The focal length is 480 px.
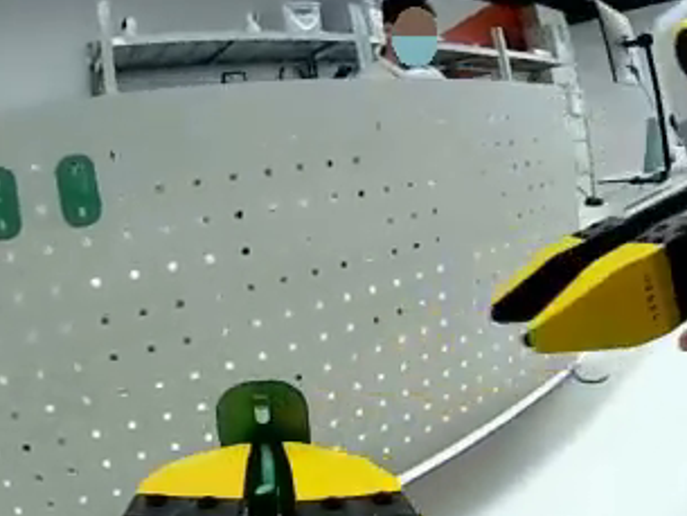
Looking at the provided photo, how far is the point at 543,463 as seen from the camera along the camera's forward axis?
1.379 ft

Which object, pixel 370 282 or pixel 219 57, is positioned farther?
pixel 219 57

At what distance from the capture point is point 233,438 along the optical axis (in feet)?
0.390

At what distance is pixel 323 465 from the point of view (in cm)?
9.8

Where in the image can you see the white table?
(663, 456)

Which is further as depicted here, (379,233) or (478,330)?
(478,330)

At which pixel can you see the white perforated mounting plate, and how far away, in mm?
(280, 276), 337 mm

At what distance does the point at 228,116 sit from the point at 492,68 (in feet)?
13.476

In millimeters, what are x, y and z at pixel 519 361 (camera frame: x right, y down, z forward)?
(204, 119, 515)

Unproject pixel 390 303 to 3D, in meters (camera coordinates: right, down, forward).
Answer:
(0.040, 0.037, 0.396)

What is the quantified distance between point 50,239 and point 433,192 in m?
0.307

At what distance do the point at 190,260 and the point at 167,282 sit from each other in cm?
2.1

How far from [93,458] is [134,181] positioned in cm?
19.3

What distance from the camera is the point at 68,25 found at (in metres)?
2.214

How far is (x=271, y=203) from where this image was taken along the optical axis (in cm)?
32.8

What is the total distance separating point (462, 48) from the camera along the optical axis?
3327 mm

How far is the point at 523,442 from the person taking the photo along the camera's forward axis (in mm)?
461

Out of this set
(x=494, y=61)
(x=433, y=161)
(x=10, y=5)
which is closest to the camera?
(x=433, y=161)

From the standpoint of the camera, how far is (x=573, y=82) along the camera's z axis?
4.276 metres
